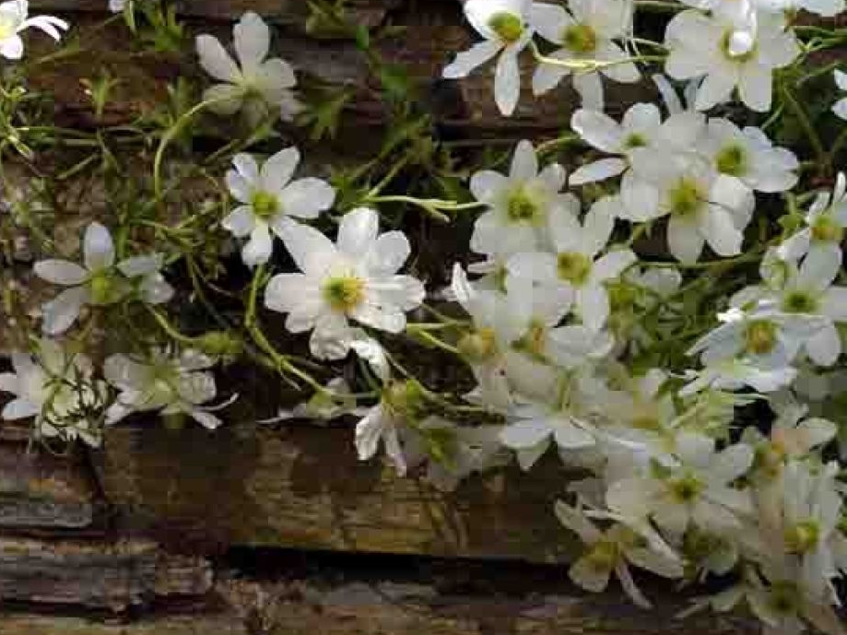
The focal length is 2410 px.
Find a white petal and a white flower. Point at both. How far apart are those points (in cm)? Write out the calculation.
White petal: pixel (252, 41), depth: about 73.2 cm
White flower: pixel (499, 26), depth: about 69.5 cm
Gap in the image plane: about 7.4 cm
Depth gap = 73.2 - 69.5 = 3.7 cm
Total distance = sqrt(gap in the image plane^2 + depth gap^2) = sqrt(7.4^2 + 3.7^2) = 8.3 cm
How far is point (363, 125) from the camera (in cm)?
75.5
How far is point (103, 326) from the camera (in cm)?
76.0
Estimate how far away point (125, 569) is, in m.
0.78
